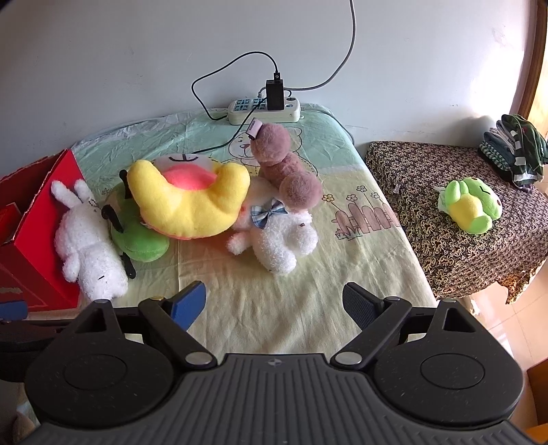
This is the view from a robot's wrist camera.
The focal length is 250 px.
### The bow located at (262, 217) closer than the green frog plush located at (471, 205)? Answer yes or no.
Yes.

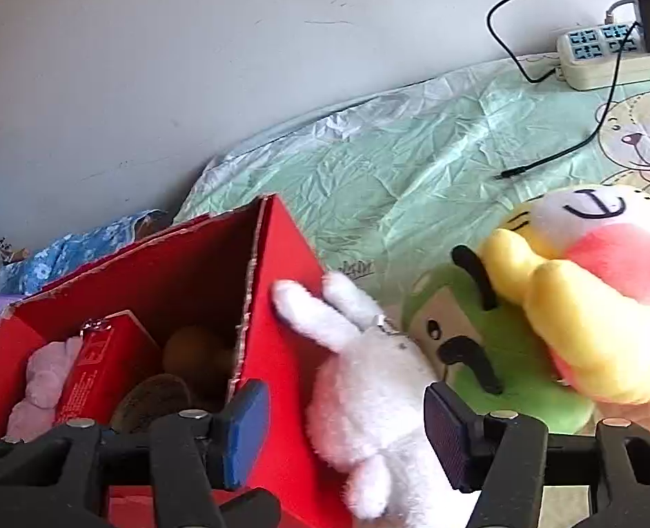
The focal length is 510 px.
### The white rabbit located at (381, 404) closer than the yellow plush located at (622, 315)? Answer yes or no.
No.

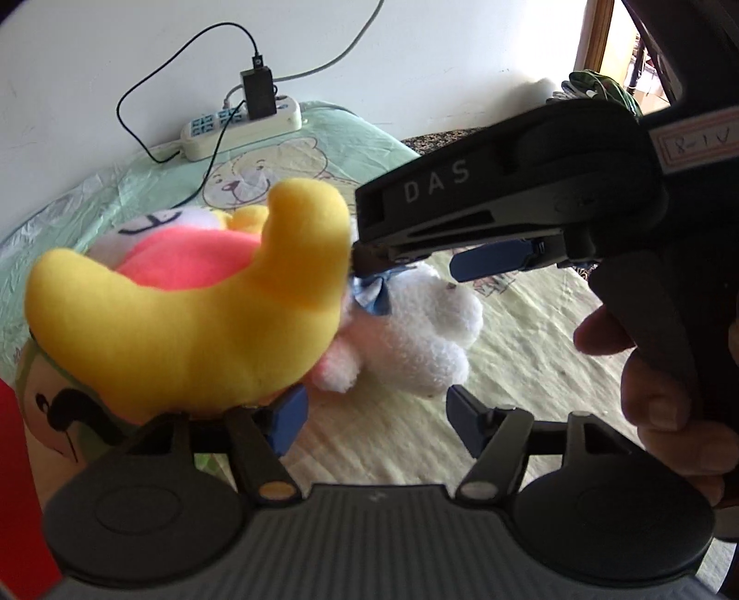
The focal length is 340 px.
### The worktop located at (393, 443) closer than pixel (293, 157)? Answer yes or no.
Yes.

